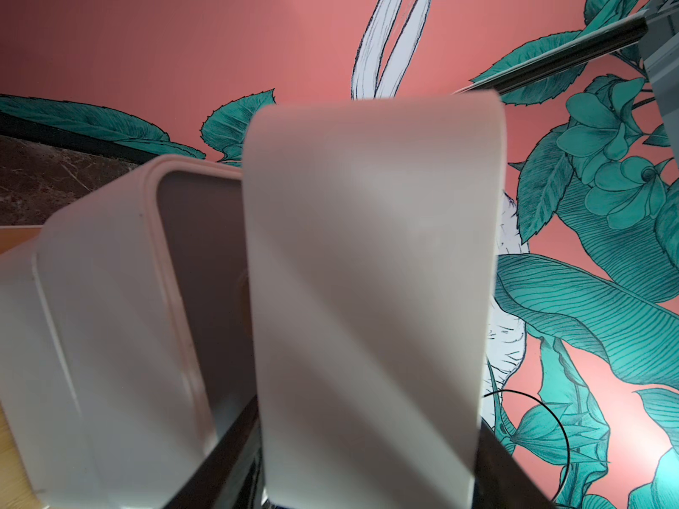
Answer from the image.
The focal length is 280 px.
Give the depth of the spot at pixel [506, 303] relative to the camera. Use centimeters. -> ~64.0 centimeters.
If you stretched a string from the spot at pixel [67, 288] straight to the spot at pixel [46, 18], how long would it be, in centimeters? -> ~37.5 centimeters.
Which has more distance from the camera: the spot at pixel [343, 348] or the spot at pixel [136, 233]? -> The spot at pixel [136, 233].
